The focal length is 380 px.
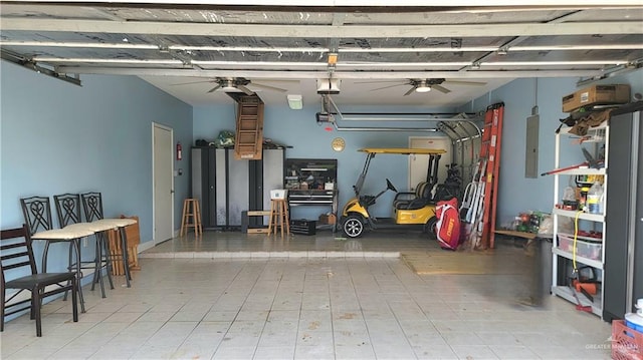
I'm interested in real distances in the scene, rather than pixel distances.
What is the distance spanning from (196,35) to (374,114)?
597 cm

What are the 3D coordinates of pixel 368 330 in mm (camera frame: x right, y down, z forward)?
(387, 1247, 3162)

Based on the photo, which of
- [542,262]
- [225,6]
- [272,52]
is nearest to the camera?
[225,6]

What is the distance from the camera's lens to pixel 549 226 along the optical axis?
439 cm

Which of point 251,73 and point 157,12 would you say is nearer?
point 157,12

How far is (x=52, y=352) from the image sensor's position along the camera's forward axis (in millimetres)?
2805

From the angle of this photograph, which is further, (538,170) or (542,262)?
(538,170)

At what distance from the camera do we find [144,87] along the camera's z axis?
6098 millimetres

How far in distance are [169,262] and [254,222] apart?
8.41 ft

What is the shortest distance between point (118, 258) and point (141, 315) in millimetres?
1732

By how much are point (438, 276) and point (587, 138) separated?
7.31 ft

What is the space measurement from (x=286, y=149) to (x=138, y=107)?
3.40 metres

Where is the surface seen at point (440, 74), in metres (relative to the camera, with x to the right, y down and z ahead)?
(1.18, -1.04, 3.78)

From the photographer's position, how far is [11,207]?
3463 millimetres

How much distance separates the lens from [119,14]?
2.41 m

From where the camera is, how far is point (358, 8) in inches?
90.2

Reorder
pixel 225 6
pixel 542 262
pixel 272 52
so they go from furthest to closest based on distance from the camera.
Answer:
pixel 542 262 → pixel 272 52 → pixel 225 6

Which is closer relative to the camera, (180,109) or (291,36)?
(291,36)

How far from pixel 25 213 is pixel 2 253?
0.39m

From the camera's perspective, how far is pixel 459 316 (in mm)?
3479

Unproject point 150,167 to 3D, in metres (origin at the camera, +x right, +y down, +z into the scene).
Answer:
(-2.85, -0.20, 6.36)

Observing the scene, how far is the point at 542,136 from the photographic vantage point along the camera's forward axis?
516cm

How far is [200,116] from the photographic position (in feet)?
28.3
